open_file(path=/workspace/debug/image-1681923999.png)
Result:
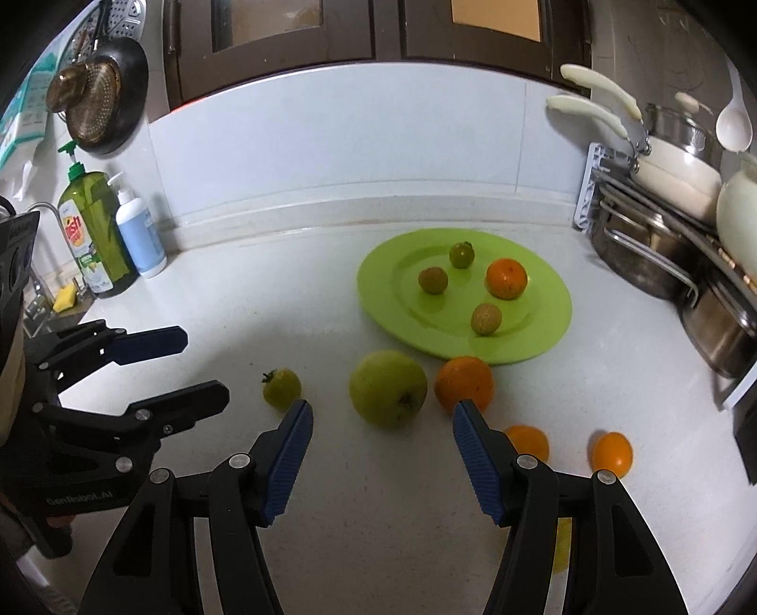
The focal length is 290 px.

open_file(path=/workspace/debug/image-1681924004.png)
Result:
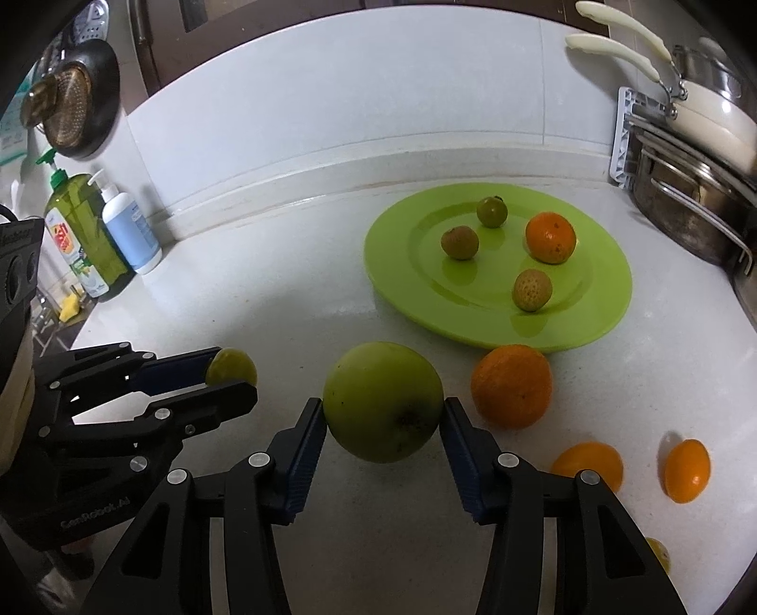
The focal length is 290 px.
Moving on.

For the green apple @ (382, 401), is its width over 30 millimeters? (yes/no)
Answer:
Yes.
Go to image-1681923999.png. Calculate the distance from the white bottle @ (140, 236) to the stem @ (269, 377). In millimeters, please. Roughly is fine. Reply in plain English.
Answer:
That's roughly 367 millimeters.
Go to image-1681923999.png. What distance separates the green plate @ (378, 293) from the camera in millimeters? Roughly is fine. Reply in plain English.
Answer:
Maybe 272 millimeters.
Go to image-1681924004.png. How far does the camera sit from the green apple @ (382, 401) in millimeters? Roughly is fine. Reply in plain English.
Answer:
Roughly 97 millimeters from the viewpoint.
